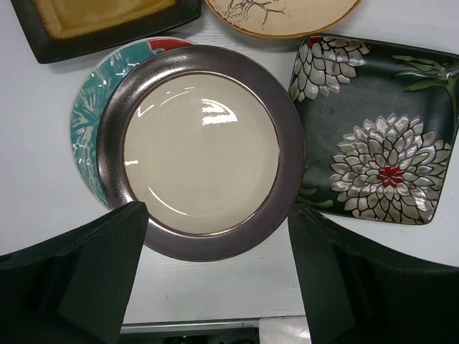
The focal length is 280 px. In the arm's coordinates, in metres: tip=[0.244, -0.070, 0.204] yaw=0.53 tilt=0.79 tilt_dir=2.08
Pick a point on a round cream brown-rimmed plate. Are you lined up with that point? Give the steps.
Round cream brown-rimmed plate: pixel (260, 18)
Where the gripper would land if it went straight down: (220, 177)
Gap right in the picture ≈ 0.045 m
Gap up in the picture ≈ 0.175 m
Picture right, in the arm's axes = (cos(yaw), sin(yaw)) = (cos(0.53), sin(0.53)) = (0.863, 0.506)
Picture up, in the arm's axes = (-sin(yaw), cos(yaw)) = (-0.506, 0.863)
Move = gap right * picture right + gap up * picture up = 0.045 * (0.863, 0.506) + 0.175 * (-0.506, 0.863) = (-0.050, 0.174) m
Goal = tip + move = (0.244, -0.070) + (-0.050, 0.174) = (0.194, 0.104) m
Length of the move = sqrt((-0.050)^2 + 0.174^2) = 0.181 m
Lined up (within 0.02 m)? 0.181 >= 0.02, so no
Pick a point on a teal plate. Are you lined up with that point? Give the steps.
Teal plate: pixel (112, 69)
Where the gripper would land if it went straight down: (220, 177)
Gap right in the picture ≈ -0.118 m
Gap up in the picture ≈ 0.119 m
Picture right, in the arm's axes = (cos(yaw), sin(yaw)) = (cos(0.53), sin(0.53)) = (0.863, 0.506)
Picture up, in the arm's axes = (-sin(yaw), cos(yaw)) = (-0.506, 0.863)
Move = gap right * picture right + gap up * picture up = -0.118 * (0.863, 0.506) + 0.119 * (-0.506, 0.863) = (-0.162, 0.043) m
Goal = tip + move = (0.244, -0.070) + (-0.162, 0.043) = (0.082, -0.027) m
Length of the move = sqrt((-0.162)^2 + 0.043^2) = 0.168 m
Lined up (within 0.02 m)? 0.168 >= 0.02, so no
